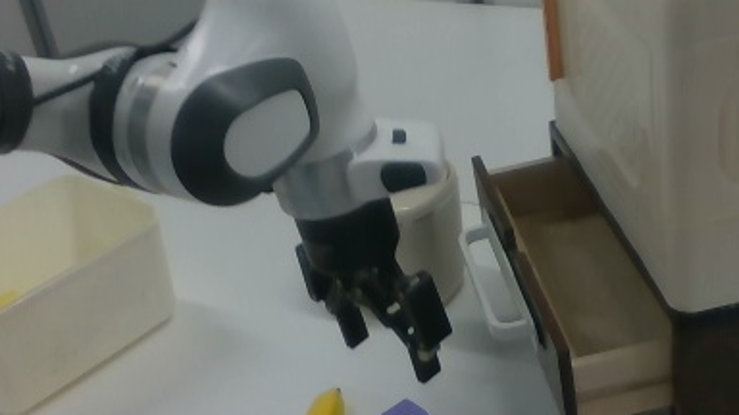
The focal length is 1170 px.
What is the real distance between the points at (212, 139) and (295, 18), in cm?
10.4
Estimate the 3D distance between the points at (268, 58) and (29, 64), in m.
0.15
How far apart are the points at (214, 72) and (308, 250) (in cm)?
19.2
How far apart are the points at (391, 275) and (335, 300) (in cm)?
7.5
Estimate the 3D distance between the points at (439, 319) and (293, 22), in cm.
25.8
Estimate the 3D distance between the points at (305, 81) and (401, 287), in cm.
17.9
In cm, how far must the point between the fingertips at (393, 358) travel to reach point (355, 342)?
4.4
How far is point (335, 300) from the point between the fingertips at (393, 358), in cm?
7.1
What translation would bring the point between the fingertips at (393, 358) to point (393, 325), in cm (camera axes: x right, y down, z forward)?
0.3, -3.1, -7.0
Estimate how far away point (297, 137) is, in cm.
76.4
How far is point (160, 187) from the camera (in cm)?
76.0
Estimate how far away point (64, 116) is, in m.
0.78
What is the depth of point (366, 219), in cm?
85.9
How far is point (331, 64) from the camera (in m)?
0.79
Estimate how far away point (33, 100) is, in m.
0.76
